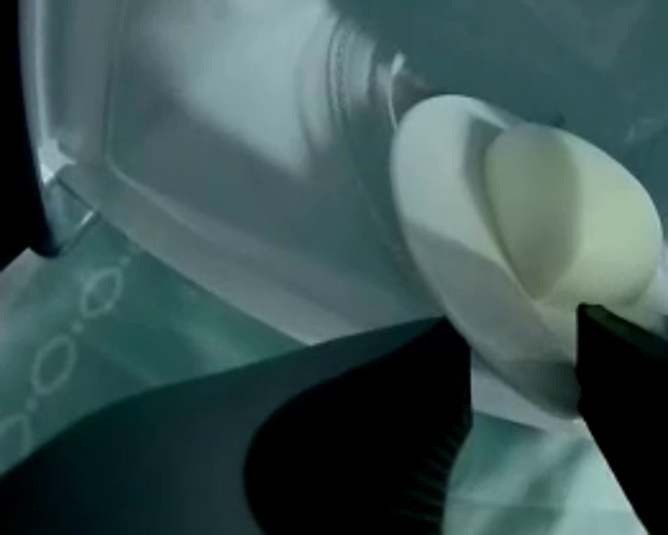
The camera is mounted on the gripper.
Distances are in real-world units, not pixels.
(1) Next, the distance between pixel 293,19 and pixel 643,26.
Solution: 0.264 metres
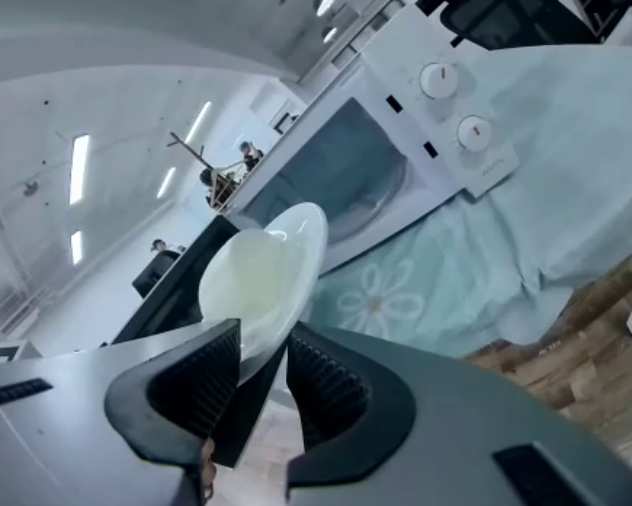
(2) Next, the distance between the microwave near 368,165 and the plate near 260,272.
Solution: 0.244 metres
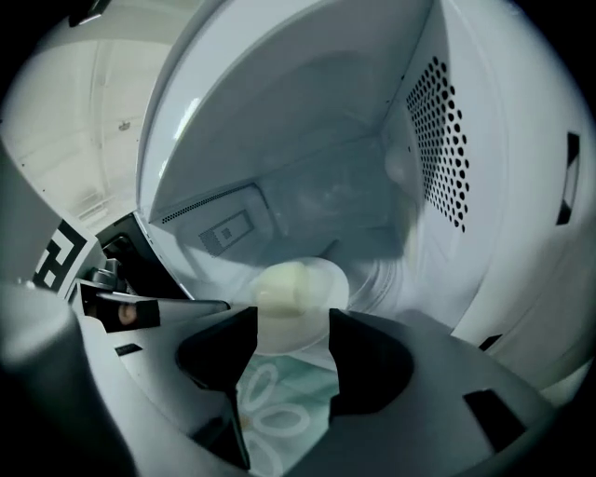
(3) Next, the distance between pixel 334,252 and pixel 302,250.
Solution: 0.073 metres
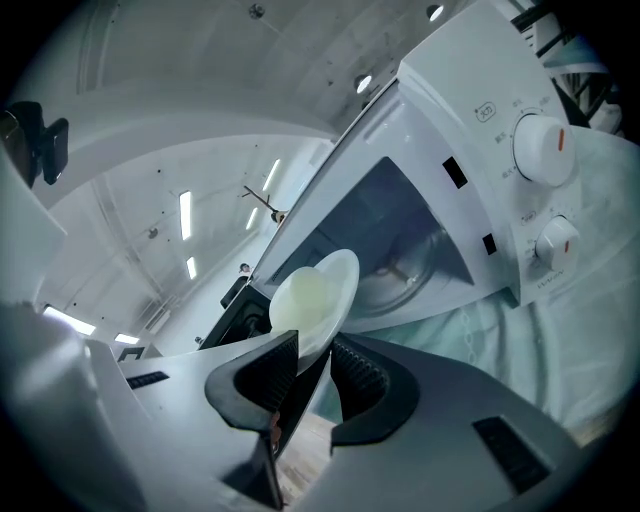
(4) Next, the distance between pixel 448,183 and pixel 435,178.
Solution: 0.010 metres
